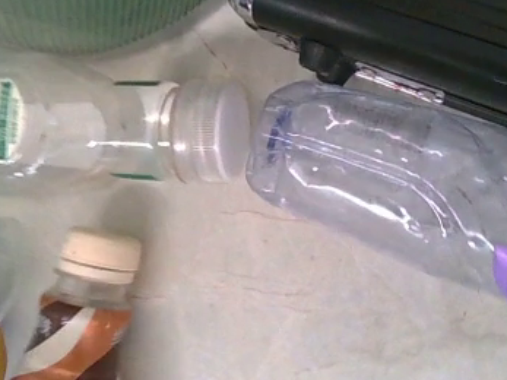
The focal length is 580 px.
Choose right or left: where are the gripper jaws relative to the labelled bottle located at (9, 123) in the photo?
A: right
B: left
A
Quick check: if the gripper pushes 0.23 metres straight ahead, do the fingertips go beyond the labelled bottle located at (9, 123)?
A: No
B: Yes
B
